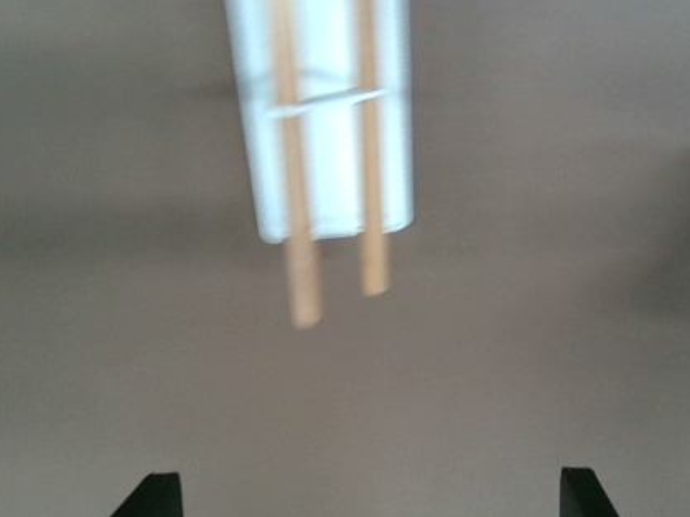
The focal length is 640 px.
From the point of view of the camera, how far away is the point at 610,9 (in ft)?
1.368

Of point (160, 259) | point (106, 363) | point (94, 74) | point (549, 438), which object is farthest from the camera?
point (549, 438)

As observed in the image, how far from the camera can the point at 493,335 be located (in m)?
0.516

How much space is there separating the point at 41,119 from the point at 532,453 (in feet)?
1.551

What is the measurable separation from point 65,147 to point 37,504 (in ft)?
1.007

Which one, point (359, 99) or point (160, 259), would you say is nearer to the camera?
point (359, 99)

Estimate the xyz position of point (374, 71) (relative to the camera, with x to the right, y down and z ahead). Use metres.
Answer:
(0.016, -0.100, 0.340)

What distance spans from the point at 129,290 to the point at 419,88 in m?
0.256

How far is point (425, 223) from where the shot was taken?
474 millimetres

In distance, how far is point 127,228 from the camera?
46.6 cm

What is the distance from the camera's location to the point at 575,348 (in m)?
0.525

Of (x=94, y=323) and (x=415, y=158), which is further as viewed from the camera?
(x=94, y=323)

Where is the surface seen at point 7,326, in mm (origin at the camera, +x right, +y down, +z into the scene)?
(-244, 49, 492)

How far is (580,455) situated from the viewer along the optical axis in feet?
1.876

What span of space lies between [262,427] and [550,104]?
34.3 centimetres

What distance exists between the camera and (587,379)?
538mm

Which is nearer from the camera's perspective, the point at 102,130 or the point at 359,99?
the point at 359,99

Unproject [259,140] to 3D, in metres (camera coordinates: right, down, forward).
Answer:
(-0.057, -0.080, 0.439)

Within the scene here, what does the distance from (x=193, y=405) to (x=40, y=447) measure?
0.124m

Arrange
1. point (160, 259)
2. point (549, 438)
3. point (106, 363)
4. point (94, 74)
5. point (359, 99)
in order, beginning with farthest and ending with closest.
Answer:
point (549, 438) → point (106, 363) → point (160, 259) → point (94, 74) → point (359, 99)

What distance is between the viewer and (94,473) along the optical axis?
54.8 cm

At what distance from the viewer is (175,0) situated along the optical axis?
0.408 meters

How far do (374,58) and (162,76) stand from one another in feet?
0.526
